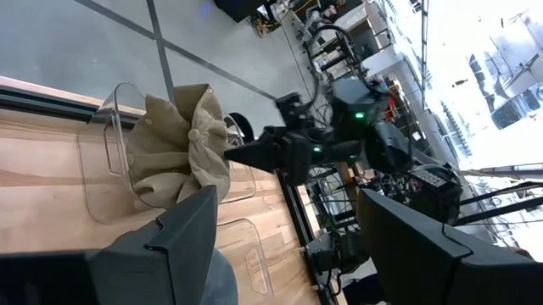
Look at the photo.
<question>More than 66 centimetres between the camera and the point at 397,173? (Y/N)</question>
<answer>N</answer>
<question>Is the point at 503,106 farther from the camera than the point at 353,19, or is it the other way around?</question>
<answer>The point at 353,19</answer>
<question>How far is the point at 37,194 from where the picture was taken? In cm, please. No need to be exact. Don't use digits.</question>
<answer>Thirty-one centimetres</answer>
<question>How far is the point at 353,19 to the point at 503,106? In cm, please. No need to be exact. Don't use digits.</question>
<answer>Two hundred seventy centimetres</answer>
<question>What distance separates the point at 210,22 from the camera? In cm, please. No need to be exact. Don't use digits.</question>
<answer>Three hundred one centimetres</answer>
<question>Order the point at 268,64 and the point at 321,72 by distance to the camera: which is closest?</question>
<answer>The point at 268,64</answer>
